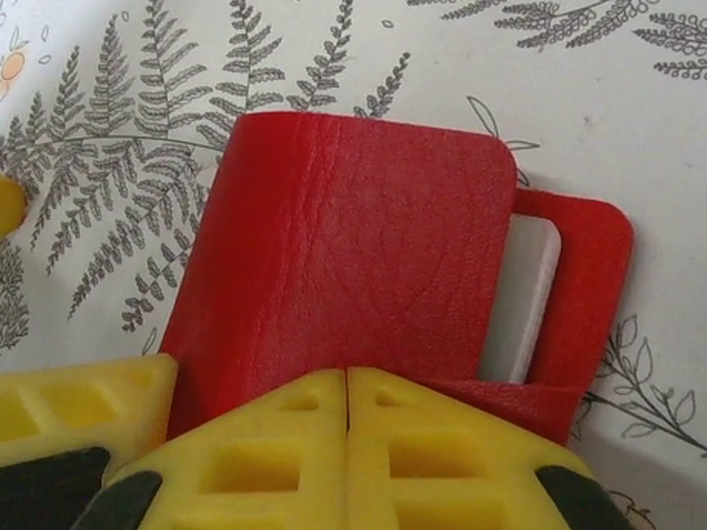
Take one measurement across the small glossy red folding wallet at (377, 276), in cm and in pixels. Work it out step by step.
Actual size ~ 8.3 cm
Opposite edges: (186, 272), (623, 282)
Size in pixels = sqrt((623 - 186)**2 + (282 - 272)**2) = 437 px
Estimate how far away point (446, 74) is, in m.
0.125
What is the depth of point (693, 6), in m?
0.104
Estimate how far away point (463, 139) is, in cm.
10.1
